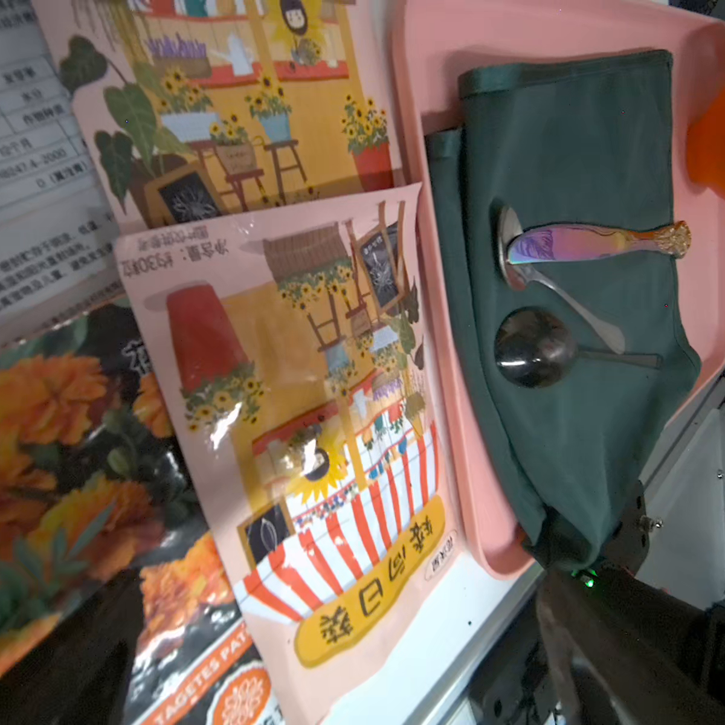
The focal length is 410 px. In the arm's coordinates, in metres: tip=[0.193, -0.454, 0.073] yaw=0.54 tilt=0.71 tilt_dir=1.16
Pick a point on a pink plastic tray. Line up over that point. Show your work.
Pink plastic tray: pixel (428, 63)
Where the gripper would land: (258, 507)
Error right in the picture ≈ 0.077 m
Error up in the picture ≈ 0.156 m
Picture right, in the arm's axes = (cos(yaw), sin(yaw)) = (cos(0.54), sin(0.54)) = (0.858, 0.514)
Picture up, in the arm's axes = (-sin(yaw), cos(yaw)) = (-0.514, 0.858)
Move = error right × picture right + error up × picture up = 0.077 × (0.858, 0.514) + 0.156 × (-0.514, 0.858) = (-0.014, 0.173) m
Target = tip + move = (0.193, -0.454) + (-0.014, 0.173) = (0.179, -0.281) m
Length of the move = √((-0.014)² + 0.173²) = 0.174 m
Lined up to begin with (within 0.02 m)? 0.174 ≥ 0.02, so no
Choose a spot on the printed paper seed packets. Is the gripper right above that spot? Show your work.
Printed paper seed packets: pixel (308, 427)
Where the gripper would land: (258, 507)
Error right in the picture ≈ 0.018 m
Error up in the picture ≈ 0.023 m
Picture right, in the arm's axes = (cos(yaw), sin(yaw)) = (cos(0.54), sin(0.54)) = (0.858, 0.514)
Picture up, in the arm's axes = (-sin(yaw), cos(yaw)) = (-0.514, 0.858)
Move = error right × picture right + error up × picture up = 0.018 × (0.858, 0.514) + 0.023 × (-0.514, 0.858) = (0.004, 0.029) m
Target = tip + move = (0.193, -0.454) + (0.004, 0.029) = (0.197, -0.425) m
Length of the move = √(0.004² + 0.029²) = 0.029 m
Lined up (within 0.02 m)? 0.029 ≥ 0.02, so no
